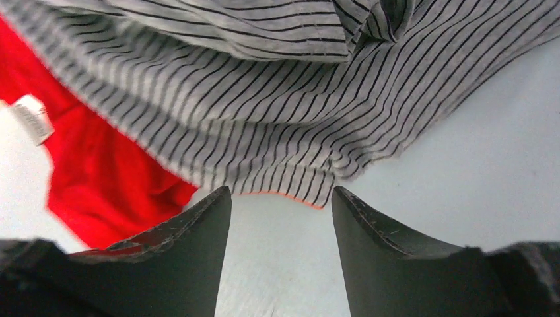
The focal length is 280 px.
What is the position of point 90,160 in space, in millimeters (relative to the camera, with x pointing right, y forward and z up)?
(-114, 166, -1)

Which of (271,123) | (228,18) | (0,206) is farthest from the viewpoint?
(0,206)

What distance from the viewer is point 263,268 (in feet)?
0.677

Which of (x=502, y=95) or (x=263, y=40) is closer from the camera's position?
(x=263, y=40)

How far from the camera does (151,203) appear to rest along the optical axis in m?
0.174

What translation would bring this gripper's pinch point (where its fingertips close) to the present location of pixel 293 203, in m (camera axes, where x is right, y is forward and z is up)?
(0.008, 0.042, -0.012)

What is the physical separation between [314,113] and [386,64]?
0.159 feet

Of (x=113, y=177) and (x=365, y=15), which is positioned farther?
(x=113, y=177)

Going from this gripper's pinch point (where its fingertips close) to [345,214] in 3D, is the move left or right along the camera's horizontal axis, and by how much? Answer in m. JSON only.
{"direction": "right", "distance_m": 0.027}

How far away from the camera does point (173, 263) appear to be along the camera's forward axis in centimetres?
7.0

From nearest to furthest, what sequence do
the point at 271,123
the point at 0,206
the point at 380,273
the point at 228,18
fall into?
the point at 380,273 < the point at 228,18 < the point at 271,123 < the point at 0,206

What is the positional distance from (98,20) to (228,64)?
70 mm

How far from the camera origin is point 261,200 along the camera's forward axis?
0.640ft

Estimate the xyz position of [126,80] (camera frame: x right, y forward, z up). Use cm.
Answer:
(-7.9, 14.4, 4.0)

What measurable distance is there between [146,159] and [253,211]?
0.251 feet

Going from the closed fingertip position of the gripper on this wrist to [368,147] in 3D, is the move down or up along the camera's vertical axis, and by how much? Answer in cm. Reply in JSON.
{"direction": "up", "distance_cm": 2.4}

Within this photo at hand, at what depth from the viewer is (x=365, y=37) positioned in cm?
15.3

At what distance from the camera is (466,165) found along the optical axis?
6.62 inches

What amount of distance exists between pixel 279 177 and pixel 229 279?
0.319ft

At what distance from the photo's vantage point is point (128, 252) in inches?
2.50

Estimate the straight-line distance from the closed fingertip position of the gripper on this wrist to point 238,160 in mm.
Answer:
31

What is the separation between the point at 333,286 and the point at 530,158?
0.145 m

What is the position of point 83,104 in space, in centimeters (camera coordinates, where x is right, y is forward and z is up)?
(-11.4, 16.1, 3.2)

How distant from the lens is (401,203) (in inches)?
7.06

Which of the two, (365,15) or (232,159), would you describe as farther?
(232,159)

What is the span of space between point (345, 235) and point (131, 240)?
3.15 inches

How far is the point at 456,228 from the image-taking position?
0.176 metres
